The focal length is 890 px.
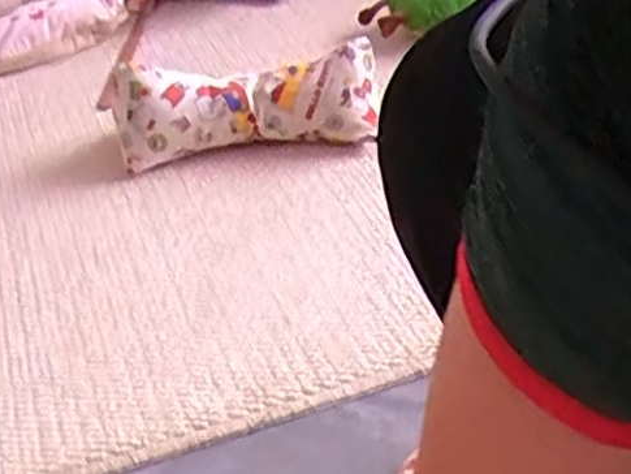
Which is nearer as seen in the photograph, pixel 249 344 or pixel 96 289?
pixel 249 344

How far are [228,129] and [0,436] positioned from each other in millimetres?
489

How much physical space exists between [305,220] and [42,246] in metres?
0.30

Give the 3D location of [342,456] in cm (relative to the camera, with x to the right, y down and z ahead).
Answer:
(2.2, 17.7, 71.9)

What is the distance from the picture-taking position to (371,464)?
27.83 inches

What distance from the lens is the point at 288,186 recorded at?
3.365 ft

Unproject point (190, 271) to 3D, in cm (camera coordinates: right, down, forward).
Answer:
(-13.0, 3.6, 91.8)

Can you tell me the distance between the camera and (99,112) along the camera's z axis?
4.215 ft

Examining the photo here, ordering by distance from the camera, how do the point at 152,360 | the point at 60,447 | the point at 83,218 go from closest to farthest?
the point at 60,447 < the point at 152,360 < the point at 83,218

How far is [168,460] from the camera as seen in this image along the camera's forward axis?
28.61 inches

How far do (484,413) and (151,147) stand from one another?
31.82 inches

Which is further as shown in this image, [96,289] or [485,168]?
[96,289]

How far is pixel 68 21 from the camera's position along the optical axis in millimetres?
1554

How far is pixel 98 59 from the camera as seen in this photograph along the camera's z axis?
1.74m

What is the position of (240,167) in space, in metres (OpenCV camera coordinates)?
(-0.092, -0.085, 1.079)

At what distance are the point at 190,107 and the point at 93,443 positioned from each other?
1.581 ft

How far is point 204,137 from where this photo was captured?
109.6 cm

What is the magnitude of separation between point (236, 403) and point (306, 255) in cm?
21.7

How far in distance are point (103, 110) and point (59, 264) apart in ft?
1.30

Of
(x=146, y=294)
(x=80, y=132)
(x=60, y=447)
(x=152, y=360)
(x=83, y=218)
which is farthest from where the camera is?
(x=80, y=132)

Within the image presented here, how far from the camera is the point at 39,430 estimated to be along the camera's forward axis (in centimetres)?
76.0

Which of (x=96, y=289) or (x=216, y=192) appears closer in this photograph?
(x=96, y=289)

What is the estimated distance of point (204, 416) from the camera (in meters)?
0.76
